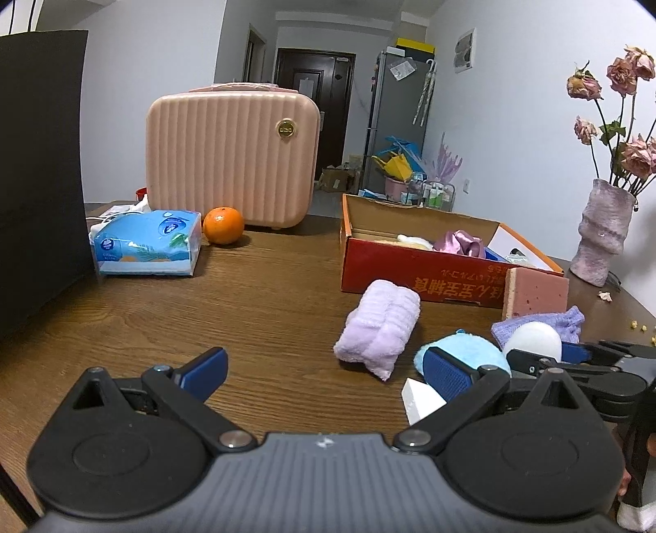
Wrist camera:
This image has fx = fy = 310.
[INFO] 3D dist the spot at column 238, row 302 to the spot at column 451, row 220: 16.6 inches
[INFO] the spot at column 238, row 302 depth: 12.7 inches
[INFO] distance camera to the spot at column 210, row 34: 74.3 inches
[INFO] distance from camera to the spot at column 285, row 38: 140.9 inches
[INFO] measured depth of the spot at column 497, row 169: 54.2 inches
[INFO] measured depth of the spot at column 299, row 231: 20.9 inches
